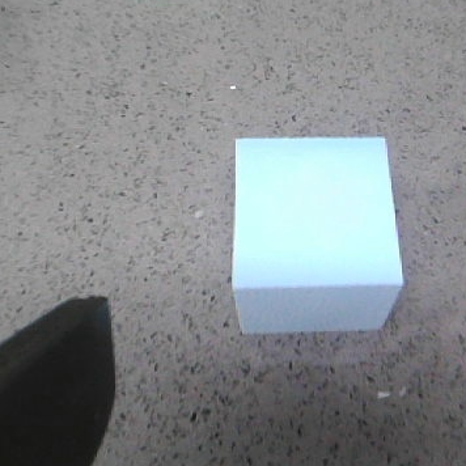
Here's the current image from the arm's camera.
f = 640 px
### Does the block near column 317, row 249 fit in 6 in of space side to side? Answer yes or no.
yes

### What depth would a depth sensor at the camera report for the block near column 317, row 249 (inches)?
9.1

